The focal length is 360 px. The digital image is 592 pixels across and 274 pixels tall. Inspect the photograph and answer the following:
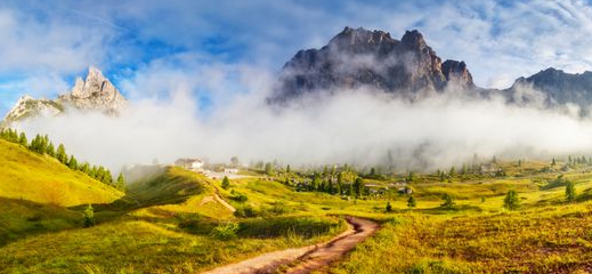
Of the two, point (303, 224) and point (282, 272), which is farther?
point (303, 224)

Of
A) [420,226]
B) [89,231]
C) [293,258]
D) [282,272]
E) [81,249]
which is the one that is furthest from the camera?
[89,231]

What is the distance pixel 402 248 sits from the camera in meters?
28.8

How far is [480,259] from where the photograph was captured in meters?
23.5

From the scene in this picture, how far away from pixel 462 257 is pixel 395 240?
7560 mm

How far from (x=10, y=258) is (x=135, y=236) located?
13.5m

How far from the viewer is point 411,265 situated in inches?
893

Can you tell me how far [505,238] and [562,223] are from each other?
17.7 ft

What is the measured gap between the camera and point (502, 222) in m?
33.3

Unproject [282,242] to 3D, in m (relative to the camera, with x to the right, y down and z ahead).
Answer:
(-1.14, 8.46, 28.64)

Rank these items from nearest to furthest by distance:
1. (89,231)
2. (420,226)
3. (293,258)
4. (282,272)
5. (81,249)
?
(282,272), (293,258), (81,249), (420,226), (89,231)

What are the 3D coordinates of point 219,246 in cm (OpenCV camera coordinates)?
(-549, 780, 2537)

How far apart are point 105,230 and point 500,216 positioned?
169 ft

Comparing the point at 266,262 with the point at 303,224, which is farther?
the point at 303,224

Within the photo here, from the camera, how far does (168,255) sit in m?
23.3

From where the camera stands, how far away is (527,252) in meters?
23.5

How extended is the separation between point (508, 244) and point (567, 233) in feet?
13.3

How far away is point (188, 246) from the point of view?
25.7 m

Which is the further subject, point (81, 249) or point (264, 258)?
point (81, 249)

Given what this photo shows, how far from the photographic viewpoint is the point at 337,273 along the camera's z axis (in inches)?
768

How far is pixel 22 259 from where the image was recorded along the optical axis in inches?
1151

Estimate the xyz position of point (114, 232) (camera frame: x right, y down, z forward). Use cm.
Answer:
(-2550, 1341, 4909)

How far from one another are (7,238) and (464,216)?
91.7m
